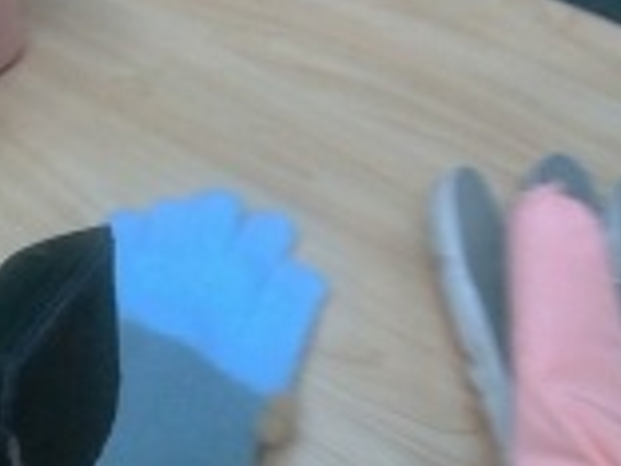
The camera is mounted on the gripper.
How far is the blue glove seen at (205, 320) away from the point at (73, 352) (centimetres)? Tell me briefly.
My estimate is 21.9 centimetres.
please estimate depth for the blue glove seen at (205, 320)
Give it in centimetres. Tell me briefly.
It's 29.8 centimetres away.
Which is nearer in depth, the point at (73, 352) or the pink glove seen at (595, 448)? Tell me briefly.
The point at (73, 352), I think.
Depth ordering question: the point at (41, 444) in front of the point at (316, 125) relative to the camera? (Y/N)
Y
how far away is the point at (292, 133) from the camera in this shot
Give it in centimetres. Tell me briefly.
About 38.3 centimetres.
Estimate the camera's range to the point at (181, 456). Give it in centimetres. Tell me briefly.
Somewhere near 25.7 centimetres.
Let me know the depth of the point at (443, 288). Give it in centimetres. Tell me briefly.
Roughly 30.7 centimetres from the viewpoint.
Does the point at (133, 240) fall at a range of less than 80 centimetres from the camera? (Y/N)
Y
